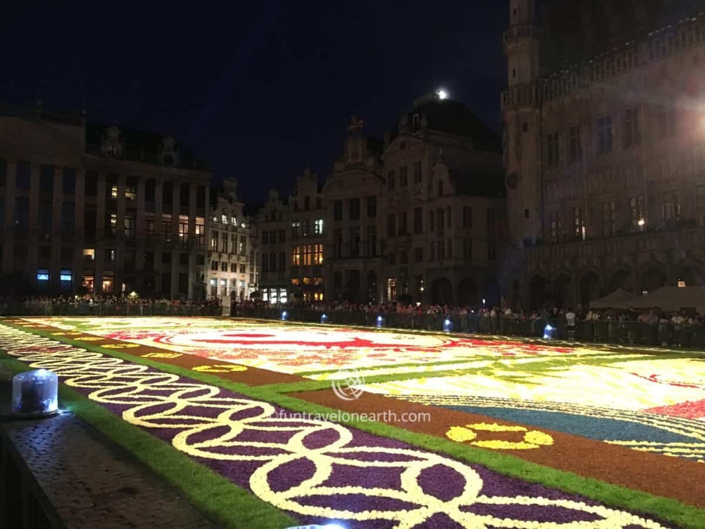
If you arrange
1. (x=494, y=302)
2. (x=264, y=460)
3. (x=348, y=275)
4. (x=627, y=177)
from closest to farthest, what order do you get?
(x=264, y=460) → (x=627, y=177) → (x=494, y=302) → (x=348, y=275)

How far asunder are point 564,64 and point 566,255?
1679 centimetres

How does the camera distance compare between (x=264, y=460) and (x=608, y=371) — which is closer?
(x=264, y=460)

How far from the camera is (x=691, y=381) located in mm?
13234

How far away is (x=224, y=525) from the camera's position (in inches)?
177

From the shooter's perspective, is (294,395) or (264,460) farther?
(294,395)

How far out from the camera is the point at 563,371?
14914 mm

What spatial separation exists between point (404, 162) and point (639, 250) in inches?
1122

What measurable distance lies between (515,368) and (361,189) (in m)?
51.4

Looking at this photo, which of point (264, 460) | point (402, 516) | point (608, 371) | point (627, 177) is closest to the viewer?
point (402, 516)

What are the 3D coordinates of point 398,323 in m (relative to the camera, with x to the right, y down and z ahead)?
(2.71, 3.47, 35.56)

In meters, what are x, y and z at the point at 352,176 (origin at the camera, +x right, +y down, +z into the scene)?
(0.03, -9.61, 66.25)

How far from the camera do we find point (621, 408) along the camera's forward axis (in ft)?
32.7

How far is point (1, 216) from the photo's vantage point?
6706cm

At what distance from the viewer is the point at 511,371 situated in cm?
1470

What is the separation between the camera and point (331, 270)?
67688 millimetres

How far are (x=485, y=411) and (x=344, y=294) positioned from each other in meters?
57.1

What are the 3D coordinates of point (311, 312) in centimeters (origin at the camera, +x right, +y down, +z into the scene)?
(-298, 348, 4350)

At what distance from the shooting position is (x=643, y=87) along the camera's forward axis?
38594mm

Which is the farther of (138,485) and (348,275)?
(348,275)

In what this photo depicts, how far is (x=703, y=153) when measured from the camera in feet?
114

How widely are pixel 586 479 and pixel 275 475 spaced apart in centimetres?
297

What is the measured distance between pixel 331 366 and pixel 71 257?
63618 mm
